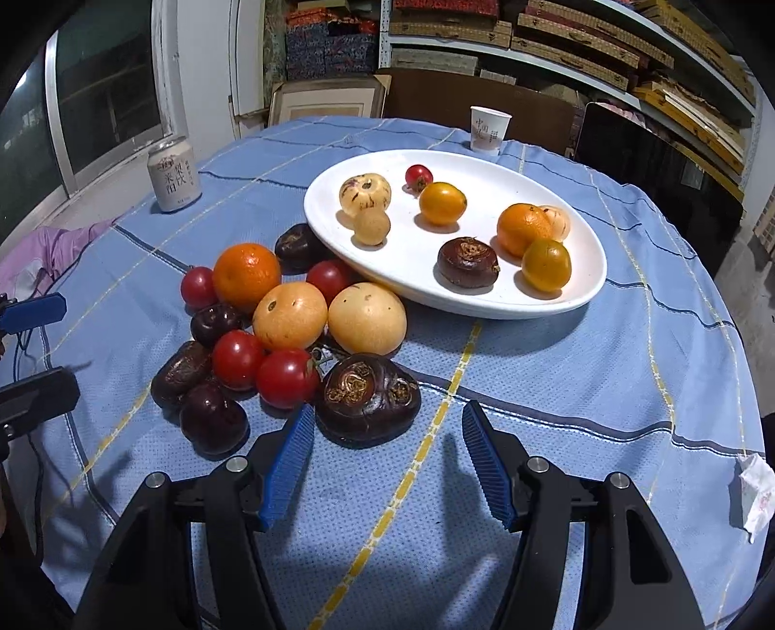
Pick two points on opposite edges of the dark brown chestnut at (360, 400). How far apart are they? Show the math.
Actual size ≈ 4.4 cm
Endpoints: (326, 375), (403, 432)
Size in pixels = √((403 − 326)² + (432 − 375)²) = 96 px
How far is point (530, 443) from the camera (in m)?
0.132
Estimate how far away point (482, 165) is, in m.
0.296
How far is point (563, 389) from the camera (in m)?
0.154
